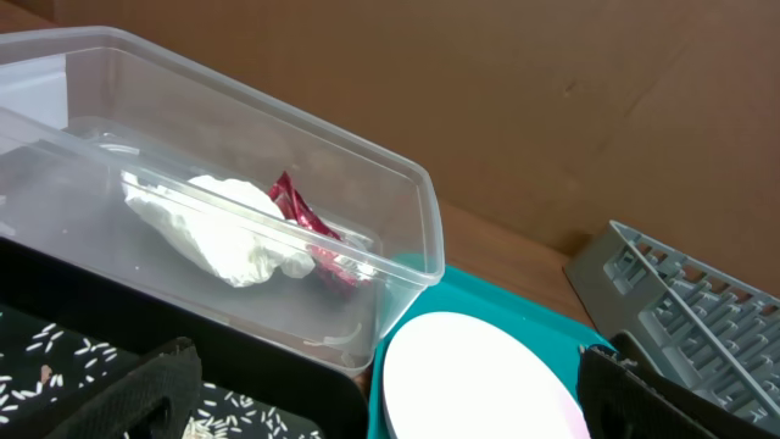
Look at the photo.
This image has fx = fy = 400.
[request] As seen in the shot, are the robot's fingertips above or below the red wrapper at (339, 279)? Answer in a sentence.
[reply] In the shot, the robot's fingertips are below the red wrapper at (339, 279).
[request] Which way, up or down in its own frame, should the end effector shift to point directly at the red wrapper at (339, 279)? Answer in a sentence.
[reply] For pointing at the red wrapper at (339, 279), the required vertical shift in the gripper's own frame is down.
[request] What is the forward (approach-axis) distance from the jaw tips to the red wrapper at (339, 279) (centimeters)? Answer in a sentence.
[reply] To be level with the red wrapper at (339, 279), the gripper must still advance 13.7 cm.
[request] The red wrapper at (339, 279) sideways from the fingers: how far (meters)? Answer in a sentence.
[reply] The arm's lateral step to align the jaws with the red wrapper at (339, 279) is 0.032 m left.
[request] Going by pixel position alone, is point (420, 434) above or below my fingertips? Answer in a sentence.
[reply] In the picture, point (420, 434) is below the fingertips.
